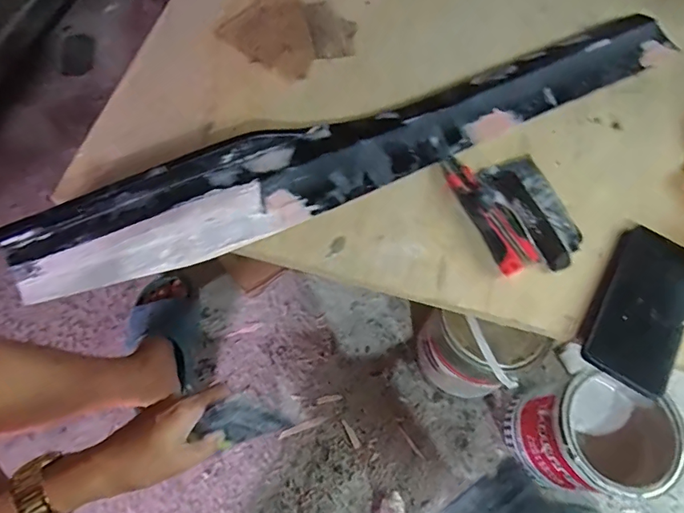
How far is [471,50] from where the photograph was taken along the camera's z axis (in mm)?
591

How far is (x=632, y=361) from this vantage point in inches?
16.31

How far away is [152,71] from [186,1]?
0.12 metres

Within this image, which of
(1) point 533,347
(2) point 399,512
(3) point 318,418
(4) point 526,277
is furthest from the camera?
(3) point 318,418

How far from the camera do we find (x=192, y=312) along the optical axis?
84.5cm

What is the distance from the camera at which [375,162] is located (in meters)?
0.48

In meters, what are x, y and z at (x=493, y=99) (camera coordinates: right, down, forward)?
(0.172, -0.179, 0.515)

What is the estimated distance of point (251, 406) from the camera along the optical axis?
44.0cm

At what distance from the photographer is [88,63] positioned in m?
1.09

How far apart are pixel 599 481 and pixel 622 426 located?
0.14 m

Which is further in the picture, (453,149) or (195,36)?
(195,36)

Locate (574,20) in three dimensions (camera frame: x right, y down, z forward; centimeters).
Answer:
(33.1, -33.5, 64.2)

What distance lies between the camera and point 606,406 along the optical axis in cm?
67.5

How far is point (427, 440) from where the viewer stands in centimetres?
76.4

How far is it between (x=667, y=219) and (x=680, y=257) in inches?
2.19

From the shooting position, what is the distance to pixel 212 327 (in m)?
0.85

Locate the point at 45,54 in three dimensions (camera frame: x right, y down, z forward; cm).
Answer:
(-64.7, -44.1, 101.7)

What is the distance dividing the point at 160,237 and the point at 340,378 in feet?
1.55

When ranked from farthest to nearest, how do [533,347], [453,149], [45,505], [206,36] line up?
[533,347] → [206,36] → [453,149] → [45,505]

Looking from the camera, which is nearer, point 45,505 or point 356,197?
point 45,505

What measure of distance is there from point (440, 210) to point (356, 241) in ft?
0.31

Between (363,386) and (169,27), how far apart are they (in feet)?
1.99

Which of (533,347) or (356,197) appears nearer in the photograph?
(356,197)
